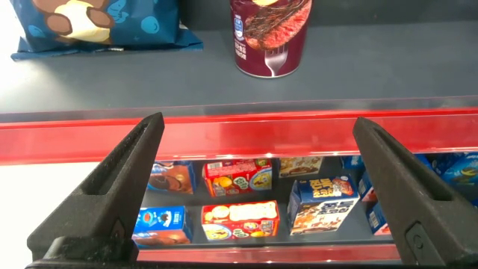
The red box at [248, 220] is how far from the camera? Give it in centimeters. Close to 45.0 cm.
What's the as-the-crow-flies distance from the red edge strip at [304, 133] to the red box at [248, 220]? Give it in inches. roughly 11.5 in
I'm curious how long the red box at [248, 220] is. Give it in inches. It comes to about 5.6 in.
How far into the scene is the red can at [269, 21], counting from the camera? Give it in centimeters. The red can at [269, 21] sits about 18.5 cm away.
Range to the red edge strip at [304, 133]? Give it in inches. Estimated at 8.1 in.
